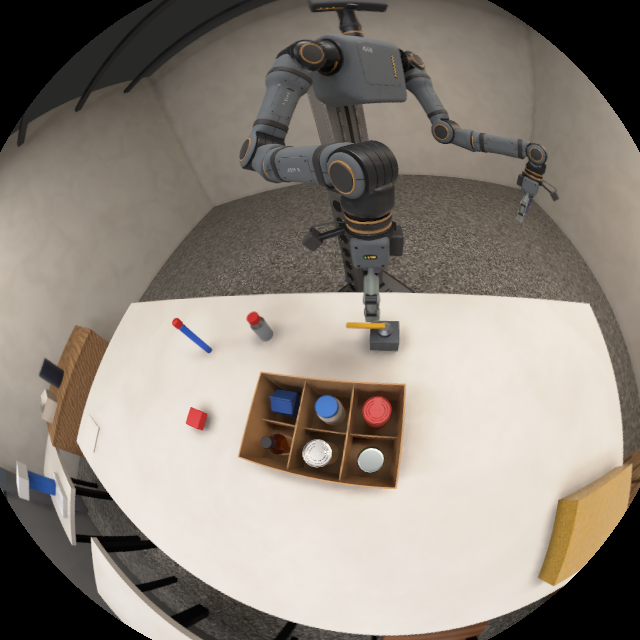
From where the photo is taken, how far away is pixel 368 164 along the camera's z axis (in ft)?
0.576

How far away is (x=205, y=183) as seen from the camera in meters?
3.522

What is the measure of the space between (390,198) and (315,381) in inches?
12.86

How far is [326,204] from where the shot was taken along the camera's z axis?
8.736 feet

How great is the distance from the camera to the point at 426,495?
30.2 centimetres

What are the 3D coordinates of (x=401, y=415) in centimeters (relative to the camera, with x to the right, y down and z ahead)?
(14.0, 16.5, 33.3)

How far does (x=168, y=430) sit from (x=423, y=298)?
2.855 ft

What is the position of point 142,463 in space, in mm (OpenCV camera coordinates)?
(-593, 480, 440)

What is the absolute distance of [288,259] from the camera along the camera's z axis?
2.101 metres

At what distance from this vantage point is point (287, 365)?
0.552 m

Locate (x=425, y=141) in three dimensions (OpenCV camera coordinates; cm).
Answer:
(165.9, -280.7, 232.1)

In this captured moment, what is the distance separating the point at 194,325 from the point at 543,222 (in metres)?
4.025

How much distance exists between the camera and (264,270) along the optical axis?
6.863 feet

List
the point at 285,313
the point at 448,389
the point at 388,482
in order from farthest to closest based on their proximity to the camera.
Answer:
the point at 285,313, the point at 448,389, the point at 388,482

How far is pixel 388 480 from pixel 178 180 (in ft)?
15.986

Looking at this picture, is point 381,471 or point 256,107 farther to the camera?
point 256,107

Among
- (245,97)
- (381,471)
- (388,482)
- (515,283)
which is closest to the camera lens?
(388,482)

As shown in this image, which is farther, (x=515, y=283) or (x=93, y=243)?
(x=93, y=243)

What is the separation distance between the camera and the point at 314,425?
0.445 metres

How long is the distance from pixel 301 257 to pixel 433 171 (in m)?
2.889

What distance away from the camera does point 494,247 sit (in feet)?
5.292

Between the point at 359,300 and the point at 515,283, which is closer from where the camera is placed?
the point at 359,300

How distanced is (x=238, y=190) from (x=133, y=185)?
2125mm
